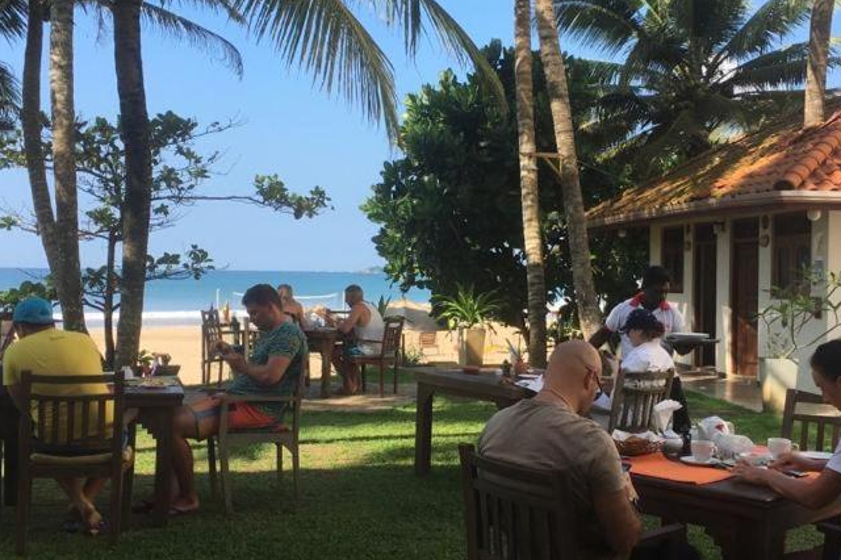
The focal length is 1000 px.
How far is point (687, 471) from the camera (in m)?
3.832
